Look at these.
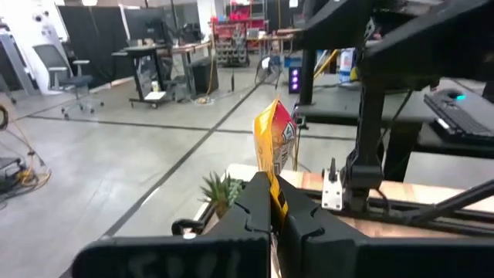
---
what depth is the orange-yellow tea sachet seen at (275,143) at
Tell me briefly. Close to 0.12 m.
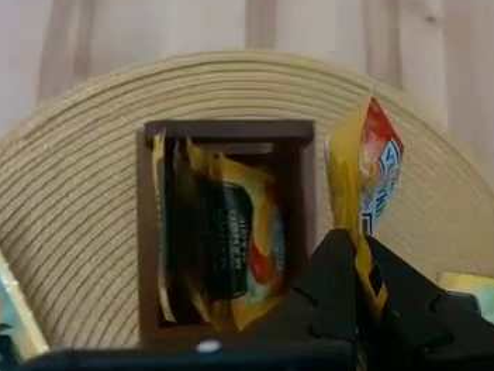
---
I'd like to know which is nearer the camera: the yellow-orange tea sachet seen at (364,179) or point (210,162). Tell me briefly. The yellow-orange tea sachet seen at (364,179) is closer.
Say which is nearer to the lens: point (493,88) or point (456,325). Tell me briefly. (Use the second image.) Point (456,325), I think.
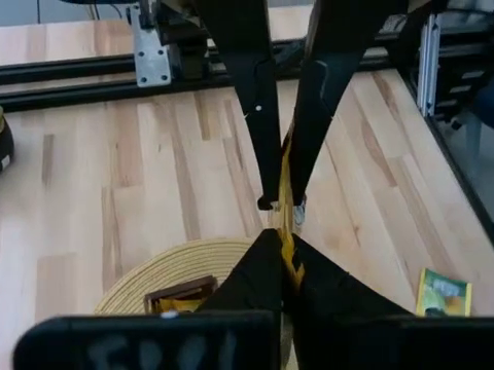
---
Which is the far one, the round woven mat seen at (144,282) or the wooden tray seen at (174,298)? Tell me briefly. The farther one is the round woven mat.
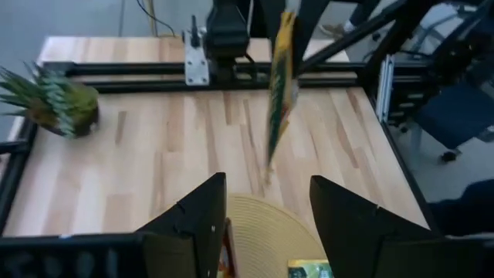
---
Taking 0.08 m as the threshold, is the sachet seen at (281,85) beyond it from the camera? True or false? true
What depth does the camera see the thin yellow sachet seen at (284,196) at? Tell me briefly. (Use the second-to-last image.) The depth is 0.11 m.
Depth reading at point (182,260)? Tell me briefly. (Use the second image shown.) 0.17 m.
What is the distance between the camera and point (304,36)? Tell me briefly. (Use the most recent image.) Around 0.12 m.
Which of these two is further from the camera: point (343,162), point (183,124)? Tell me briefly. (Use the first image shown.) It would be point (183,124).
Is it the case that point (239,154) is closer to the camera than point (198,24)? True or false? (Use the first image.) true
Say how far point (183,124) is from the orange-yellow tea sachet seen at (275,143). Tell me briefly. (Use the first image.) The distance is about 3.53 m.
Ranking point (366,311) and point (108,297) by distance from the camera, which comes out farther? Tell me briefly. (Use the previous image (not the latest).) My answer is point (108,297).
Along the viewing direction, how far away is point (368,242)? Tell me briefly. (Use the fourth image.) About 0.06 m.
